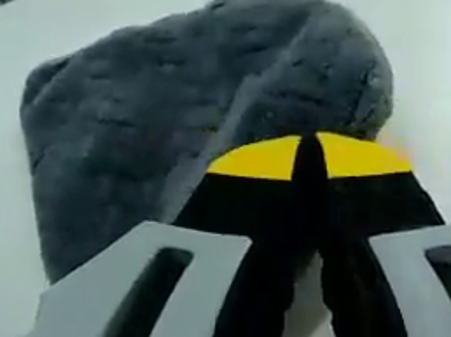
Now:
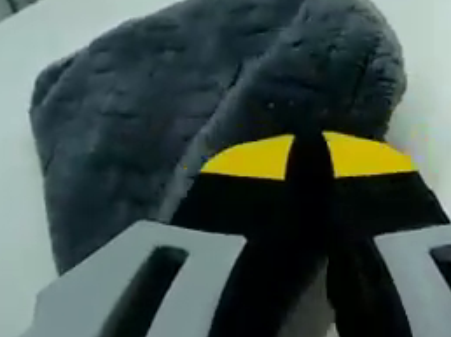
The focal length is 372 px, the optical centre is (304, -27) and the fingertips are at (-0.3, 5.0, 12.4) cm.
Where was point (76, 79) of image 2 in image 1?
[70, 81]
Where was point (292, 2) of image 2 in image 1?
[292, 25]
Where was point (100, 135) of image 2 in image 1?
[95, 141]
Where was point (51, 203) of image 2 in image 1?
[40, 202]
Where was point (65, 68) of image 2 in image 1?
[59, 70]
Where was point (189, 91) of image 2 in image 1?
[188, 105]
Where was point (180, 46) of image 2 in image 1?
[179, 60]
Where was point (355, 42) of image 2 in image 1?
[352, 63]
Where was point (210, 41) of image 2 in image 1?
[210, 57]
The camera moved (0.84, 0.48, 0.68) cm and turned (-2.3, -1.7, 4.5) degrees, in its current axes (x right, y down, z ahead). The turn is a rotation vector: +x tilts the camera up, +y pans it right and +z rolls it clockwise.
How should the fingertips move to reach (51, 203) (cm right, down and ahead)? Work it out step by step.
In image 1: (40, 202)
Lens distortion: too large to triangulate
Depth ≈ 14.0 cm
Right of the camera ≈ -14.1 cm
Down from the camera ≈ 12.8 cm
From the fingertips = (right, down, depth) - fingertips = (-14.1, 12.8, 14.0) - (-0.3, 5.0, 12.4) = (-13.8, 7.8, 1.6) cm
Between the fingers? no
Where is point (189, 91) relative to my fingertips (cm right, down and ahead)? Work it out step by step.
In image 1: (188, 105)
Lens distortion: noticeable, but triangulation still works here
Corrected for the turn = (188, 105) rotated by (2.3, 1.7, -4.5) degrees = (211, 95)
Parallax in x = 211 - 189 = 22 px
Pixels from centre = 211 - 304 = -93 px
Depth = (focal length · move right - pixels from centre · move ahead) / parallax = (372 · 0.84 - (-93) · 0.68) / 22 = (312.48 - (-63.24)) / 22 = 375.72 / 22 = 17.1 cm
Right of the camera ≈ -5.7 cm
Down from the camera ≈ 5.8 cm
From the fingertips = (right, down, depth) - fingertips = (-5.7, 5.8, 17.1) - (-0.3, 5.0, 12.4) = (-5.4, 0.8, 4.7) cm
Between the fingers? no
